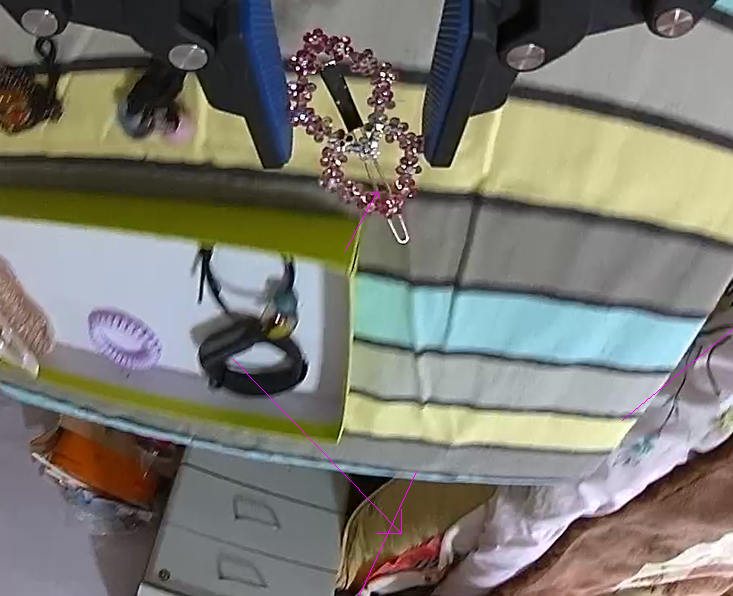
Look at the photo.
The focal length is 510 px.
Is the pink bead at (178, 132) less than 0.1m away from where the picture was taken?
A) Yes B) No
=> B) No
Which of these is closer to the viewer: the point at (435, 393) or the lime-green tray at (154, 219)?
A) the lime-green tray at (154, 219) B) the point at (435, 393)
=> A) the lime-green tray at (154, 219)
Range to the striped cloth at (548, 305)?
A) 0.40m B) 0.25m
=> B) 0.25m
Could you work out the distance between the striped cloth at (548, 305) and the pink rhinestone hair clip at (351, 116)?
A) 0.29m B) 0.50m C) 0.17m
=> C) 0.17m
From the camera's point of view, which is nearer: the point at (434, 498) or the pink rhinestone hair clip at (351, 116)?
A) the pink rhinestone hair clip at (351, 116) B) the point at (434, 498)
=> A) the pink rhinestone hair clip at (351, 116)
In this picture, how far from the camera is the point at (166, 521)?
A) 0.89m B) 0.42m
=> A) 0.89m
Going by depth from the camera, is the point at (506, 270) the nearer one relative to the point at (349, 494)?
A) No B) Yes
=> B) Yes
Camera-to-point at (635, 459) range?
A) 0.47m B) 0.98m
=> A) 0.47m
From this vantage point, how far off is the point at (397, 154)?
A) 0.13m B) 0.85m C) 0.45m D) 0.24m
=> A) 0.13m
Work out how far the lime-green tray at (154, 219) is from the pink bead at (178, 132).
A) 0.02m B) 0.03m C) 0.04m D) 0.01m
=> C) 0.04m
